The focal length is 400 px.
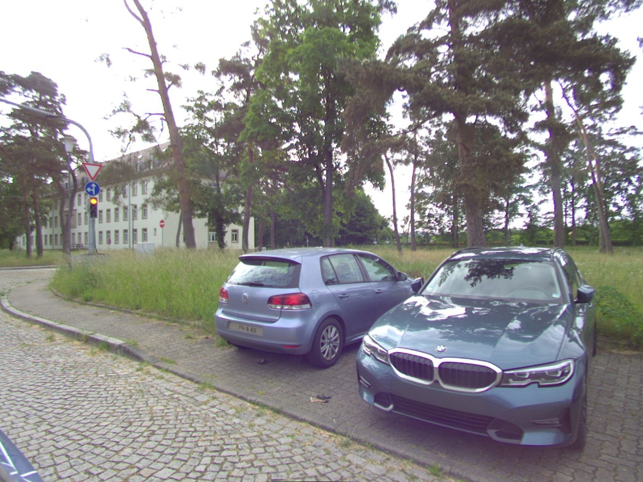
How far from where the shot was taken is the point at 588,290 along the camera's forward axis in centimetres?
394

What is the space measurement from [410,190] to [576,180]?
1922cm

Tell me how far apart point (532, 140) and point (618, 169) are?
46.2m

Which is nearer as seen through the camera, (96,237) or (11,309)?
(11,309)

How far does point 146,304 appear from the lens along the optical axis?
8574mm

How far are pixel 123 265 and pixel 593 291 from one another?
974cm

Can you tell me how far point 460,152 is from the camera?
13.7 metres

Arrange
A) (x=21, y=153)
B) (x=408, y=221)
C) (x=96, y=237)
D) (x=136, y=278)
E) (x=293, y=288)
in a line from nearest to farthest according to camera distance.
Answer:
(x=293, y=288) → (x=136, y=278) → (x=21, y=153) → (x=408, y=221) → (x=96, y=237)

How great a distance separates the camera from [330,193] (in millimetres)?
24382

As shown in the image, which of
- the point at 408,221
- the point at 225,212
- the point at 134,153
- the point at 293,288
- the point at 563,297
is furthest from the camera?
the point at 408,221

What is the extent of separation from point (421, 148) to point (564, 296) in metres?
5.29

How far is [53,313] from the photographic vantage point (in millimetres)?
9025

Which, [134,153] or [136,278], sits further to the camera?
[134,153]

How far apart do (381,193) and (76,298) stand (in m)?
16.8

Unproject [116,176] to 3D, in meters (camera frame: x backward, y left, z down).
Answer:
(-20.17, 10.44, -3.17)

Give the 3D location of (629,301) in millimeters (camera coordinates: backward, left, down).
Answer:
(-5920, -4472, 847)

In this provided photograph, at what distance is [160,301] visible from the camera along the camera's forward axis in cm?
792

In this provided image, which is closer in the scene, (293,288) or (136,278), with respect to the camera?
(293,288)

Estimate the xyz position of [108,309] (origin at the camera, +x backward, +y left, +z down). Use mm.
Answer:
(-8991, 4817, 1494)

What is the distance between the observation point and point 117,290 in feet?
33.0

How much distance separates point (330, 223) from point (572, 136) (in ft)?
49.4

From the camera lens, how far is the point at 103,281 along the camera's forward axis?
421 inches

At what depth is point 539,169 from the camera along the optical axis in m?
11.5
